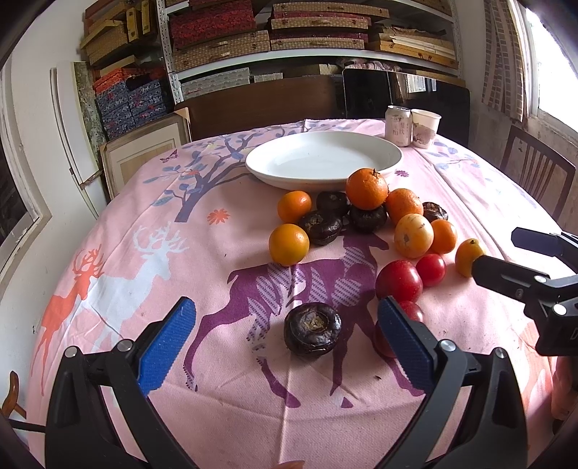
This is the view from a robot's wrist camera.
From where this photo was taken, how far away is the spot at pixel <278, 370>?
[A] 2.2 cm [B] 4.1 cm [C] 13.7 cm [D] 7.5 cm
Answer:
[C]
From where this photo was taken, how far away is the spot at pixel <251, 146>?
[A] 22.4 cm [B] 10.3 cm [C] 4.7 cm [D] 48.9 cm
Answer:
[D]
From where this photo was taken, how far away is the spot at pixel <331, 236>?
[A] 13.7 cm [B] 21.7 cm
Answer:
[B]
